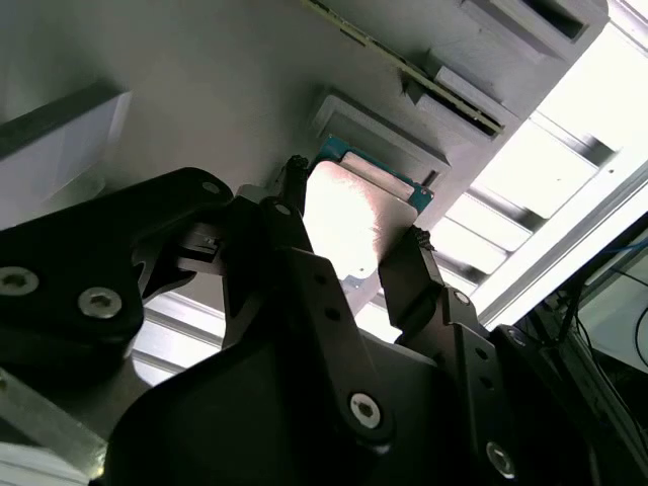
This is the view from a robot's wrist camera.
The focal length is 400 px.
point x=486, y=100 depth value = 0.13 m.
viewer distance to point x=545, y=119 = 0.17 m.
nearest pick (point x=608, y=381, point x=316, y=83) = Point x=316, y=83.
